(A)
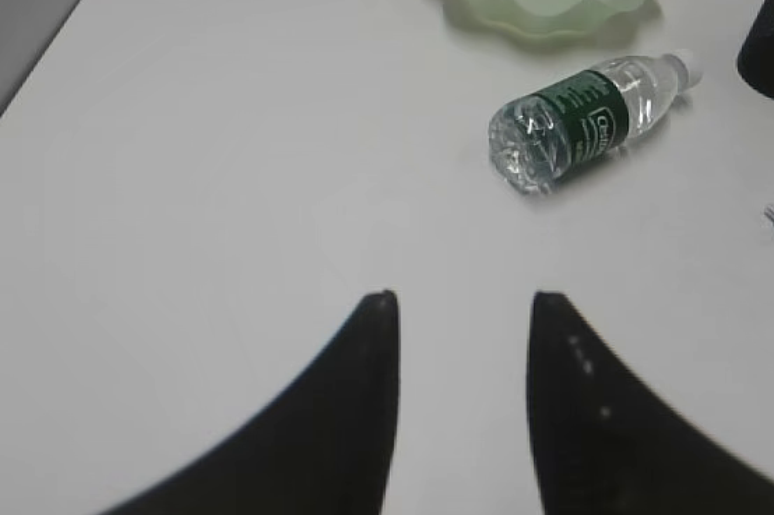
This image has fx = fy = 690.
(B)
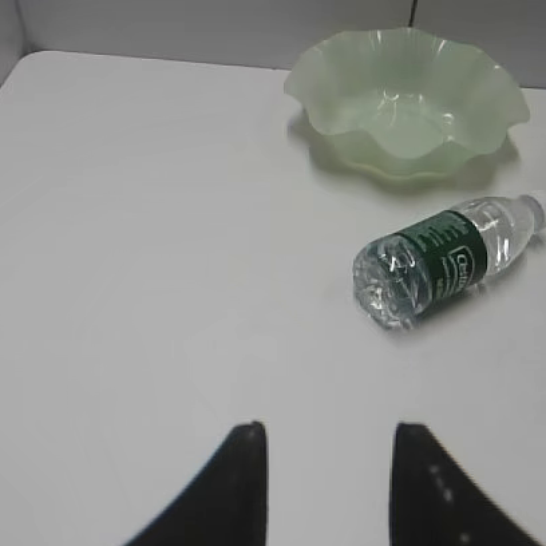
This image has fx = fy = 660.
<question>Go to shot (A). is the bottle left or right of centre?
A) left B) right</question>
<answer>B) right</answer>
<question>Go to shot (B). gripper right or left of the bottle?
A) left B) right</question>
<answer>A) left</answer>
